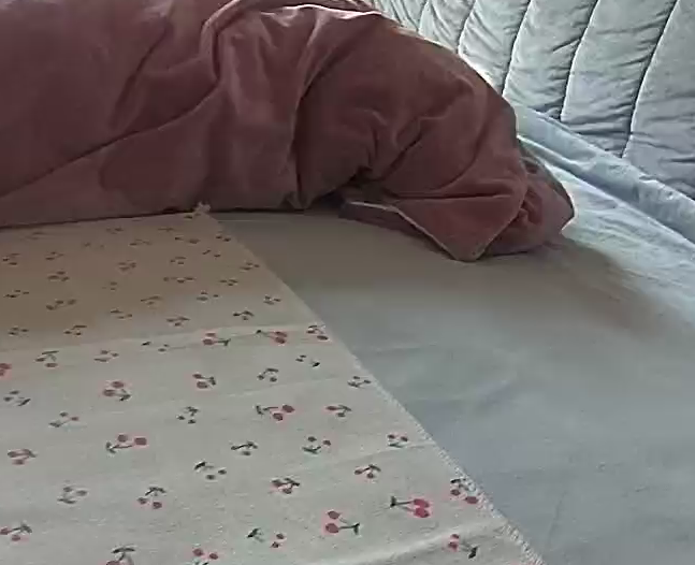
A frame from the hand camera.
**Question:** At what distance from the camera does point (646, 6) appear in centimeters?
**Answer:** 98.0 cm or so.

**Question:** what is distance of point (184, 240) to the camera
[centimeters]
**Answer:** I'd estimate 58.1 cm.

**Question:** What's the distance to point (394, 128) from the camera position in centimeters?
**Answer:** It's 68.6 cm away.

